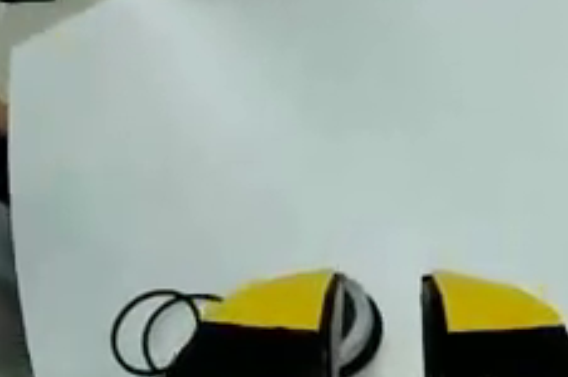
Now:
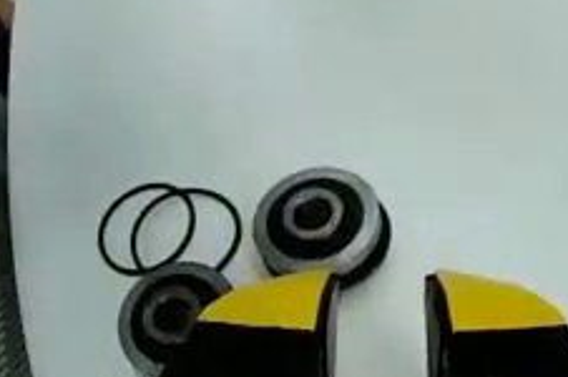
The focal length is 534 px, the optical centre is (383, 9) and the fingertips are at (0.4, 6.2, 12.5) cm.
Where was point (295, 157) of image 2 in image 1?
[294, 247]
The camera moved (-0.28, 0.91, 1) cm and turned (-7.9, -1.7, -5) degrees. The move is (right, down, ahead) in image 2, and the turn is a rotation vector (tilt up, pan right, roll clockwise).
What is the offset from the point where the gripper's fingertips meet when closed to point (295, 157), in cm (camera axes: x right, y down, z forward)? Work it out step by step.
Match in image 1: (294, 247)
Lens distortion: too large to triangulate
Depth by eye ≈ 20.3 cm
Right of the camera ≈ -3.5 cm
Down from the camera ≈ 5.8 cm
From the fingertips = (right, down, depth) - fingertips = (-3.5, 5.8, 20.3) - (0.4, 6.2, 12.5) = (-3.9, -0.4, 7.8) cm
Between the fingers? no
